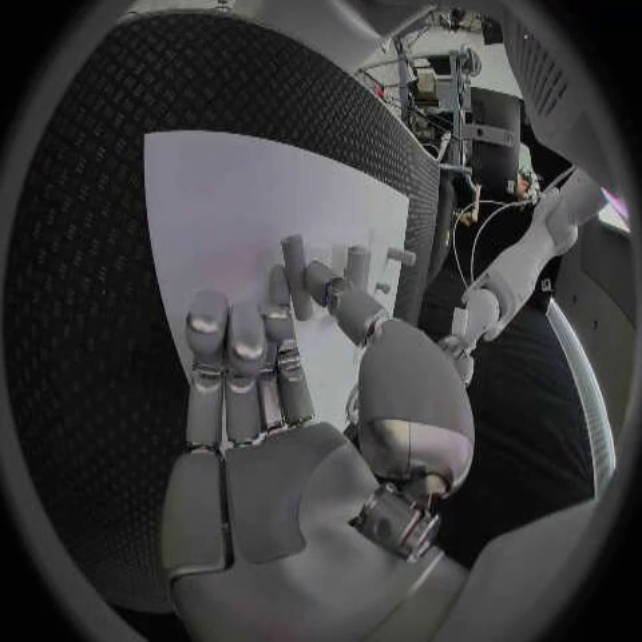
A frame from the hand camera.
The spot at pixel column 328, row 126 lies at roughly 12 cm from the camera.
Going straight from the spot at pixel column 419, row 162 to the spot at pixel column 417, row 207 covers 9 cm.
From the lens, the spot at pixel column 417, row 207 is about 35 cm away.
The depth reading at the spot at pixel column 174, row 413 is 10 cm.
